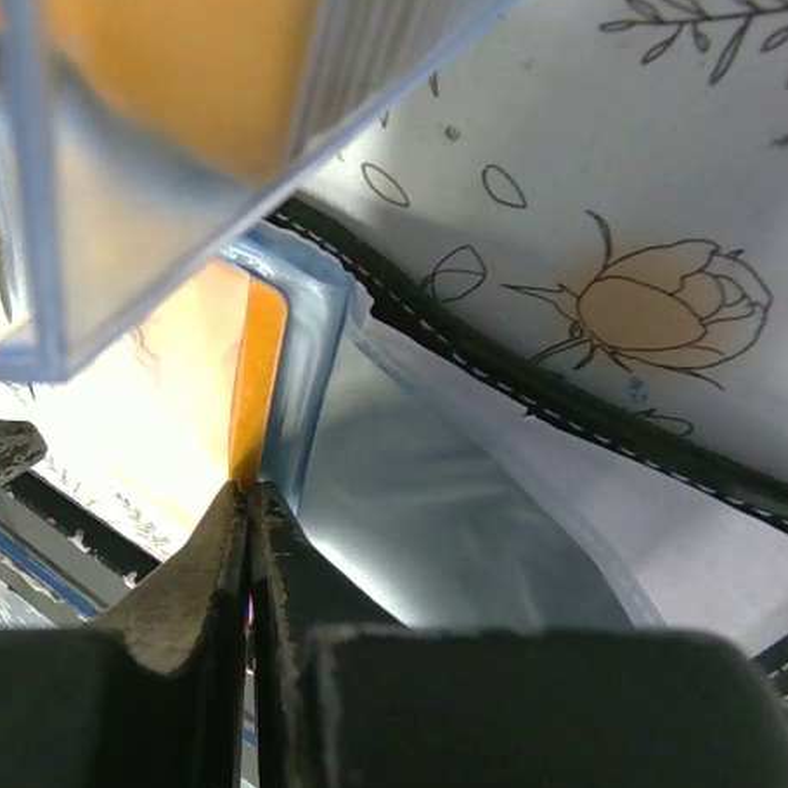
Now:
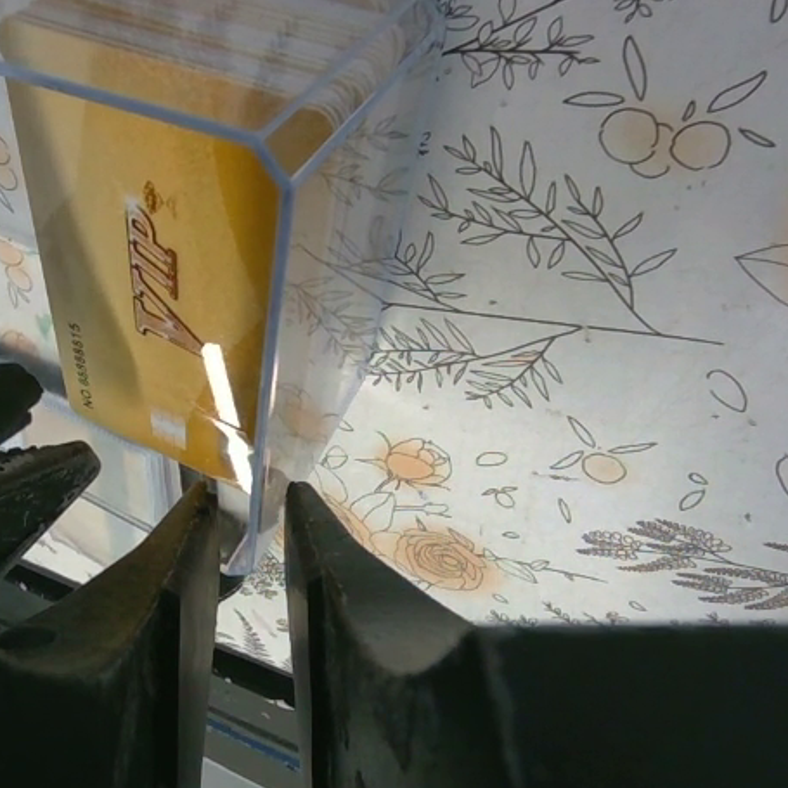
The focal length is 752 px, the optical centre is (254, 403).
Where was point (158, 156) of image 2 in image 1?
out of view
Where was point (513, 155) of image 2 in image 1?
out of view
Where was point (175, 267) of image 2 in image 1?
out of view
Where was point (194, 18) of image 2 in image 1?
out of view
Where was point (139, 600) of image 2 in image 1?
on the gripper
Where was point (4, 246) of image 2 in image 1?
out of view
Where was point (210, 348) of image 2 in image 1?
out of view
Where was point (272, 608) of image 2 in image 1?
hidden
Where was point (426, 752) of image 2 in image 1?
on the gripper
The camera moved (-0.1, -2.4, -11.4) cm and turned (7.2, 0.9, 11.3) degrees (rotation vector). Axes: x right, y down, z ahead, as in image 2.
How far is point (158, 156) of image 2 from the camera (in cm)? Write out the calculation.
Same point in image 1: out of view, so can't triangulate
Depth by eye ≈ 10.9 cm
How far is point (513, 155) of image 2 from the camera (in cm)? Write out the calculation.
Same point in image 1: out of view, so can't triangulate
Depth by eye ≈ 13.2 cm
